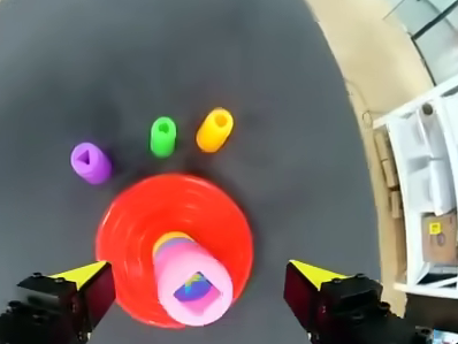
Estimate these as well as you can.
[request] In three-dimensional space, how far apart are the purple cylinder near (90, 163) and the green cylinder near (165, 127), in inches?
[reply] 3.2 inches
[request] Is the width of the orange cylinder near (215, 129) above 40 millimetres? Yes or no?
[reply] no
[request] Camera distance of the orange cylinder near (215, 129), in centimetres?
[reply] 24.0 centimetres
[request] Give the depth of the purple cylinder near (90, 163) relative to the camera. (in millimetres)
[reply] 211 millimetres
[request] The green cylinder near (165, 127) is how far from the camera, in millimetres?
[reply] 236 millimetres
